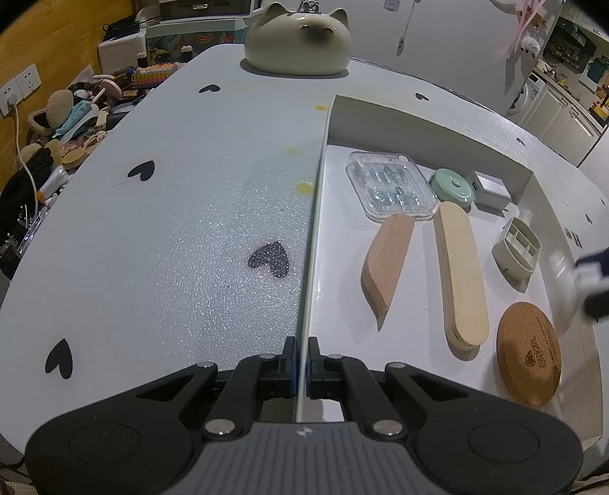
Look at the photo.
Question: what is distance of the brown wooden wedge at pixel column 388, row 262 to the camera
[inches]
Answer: Its depth is about 7.4 inches.

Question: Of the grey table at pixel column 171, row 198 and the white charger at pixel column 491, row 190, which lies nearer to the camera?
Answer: The grey table is closer to the camera.

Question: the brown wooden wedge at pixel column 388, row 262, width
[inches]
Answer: Close to 1.1 inches.

